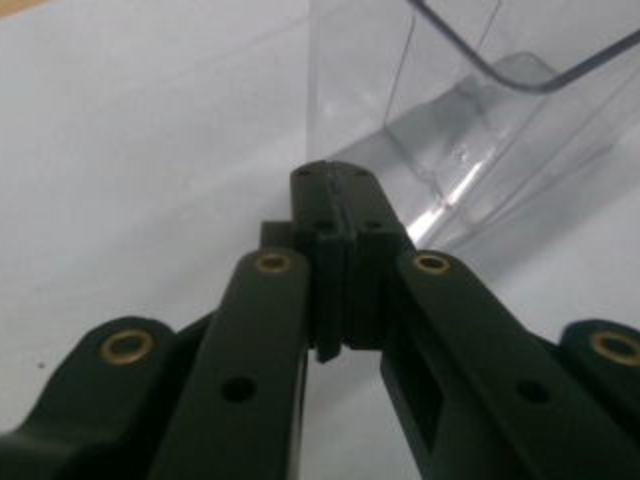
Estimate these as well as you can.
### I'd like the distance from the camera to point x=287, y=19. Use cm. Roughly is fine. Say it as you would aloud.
twenty-one centimetres

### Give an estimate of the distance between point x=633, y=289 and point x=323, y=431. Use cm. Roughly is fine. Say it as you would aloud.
twelve centimetres

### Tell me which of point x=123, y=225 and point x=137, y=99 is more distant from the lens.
point x=137, y=99

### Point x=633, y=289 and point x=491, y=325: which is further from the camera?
point x=633, y=289

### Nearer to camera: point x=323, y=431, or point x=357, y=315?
point x=357, y=315

